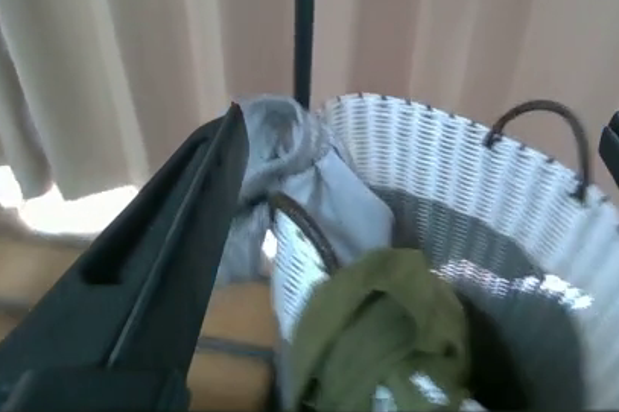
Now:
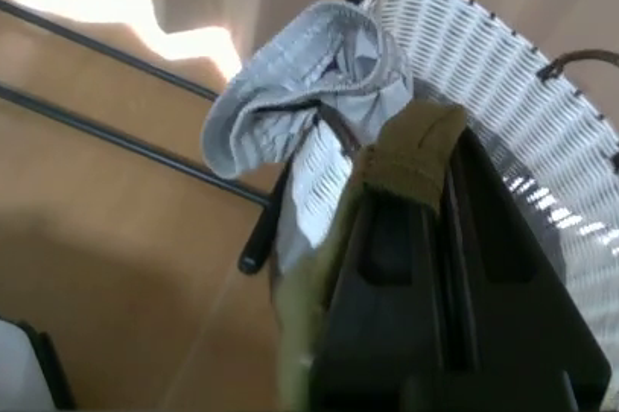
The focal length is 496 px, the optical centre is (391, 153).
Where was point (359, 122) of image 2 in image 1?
[309, 201]
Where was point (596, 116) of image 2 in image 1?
[547, 160]
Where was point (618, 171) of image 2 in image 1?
[585, 204]
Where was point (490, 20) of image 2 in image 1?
[428, 112]
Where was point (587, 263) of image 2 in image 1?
[595, 310]
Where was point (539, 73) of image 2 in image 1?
[484, 143]
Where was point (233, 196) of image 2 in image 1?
[238, 355]
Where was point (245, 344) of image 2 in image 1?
out of view
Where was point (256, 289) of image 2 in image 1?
out of view
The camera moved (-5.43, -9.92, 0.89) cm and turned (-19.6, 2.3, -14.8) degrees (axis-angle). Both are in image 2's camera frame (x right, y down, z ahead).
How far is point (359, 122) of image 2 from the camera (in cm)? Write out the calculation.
In image 1: (309, 201)
Lens distortion: small
Corrected for the turn = (309, 201) rotated by (19.6, -2.3, 14.8) degrees = (298, 4)
Parallax in y = 4 − 122 = -118 px
Pixels from centre = 4 − 153 = -149 px
Depth = (focal length × move down − pixels from centre × move ahead) / parallax = (496 × (-9.92) − (-149) × 0.89) / (-118) = (-4920.32 − (-132.61)) / (-118) = -4787.71 / (-118) = 40.6 cm
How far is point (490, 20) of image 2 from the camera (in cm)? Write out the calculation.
In image 1: (428, 112)
Lens distortion: small
Corrected for the turn = (428, 112) rotated by (19.6, -2.3, 14.8) degrees = (444, -59)
Parallax in y = -59 − 20 = -79 px
Pixels from centre = -59 − 153 = -212 px
Depth = (focal length × move down − pixels from centre × move ahead) / parallax = (496 × (-9.92) − (-212) × 0.89) / (-79) = (-4920.32 − (-188.68)) / (-79) = -4731.64 / (-79) = 59.9 cm
